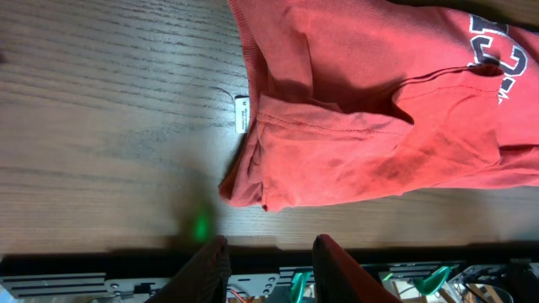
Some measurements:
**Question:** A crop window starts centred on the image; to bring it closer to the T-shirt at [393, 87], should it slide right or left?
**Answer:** right

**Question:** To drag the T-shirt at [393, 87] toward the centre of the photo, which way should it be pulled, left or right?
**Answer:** left

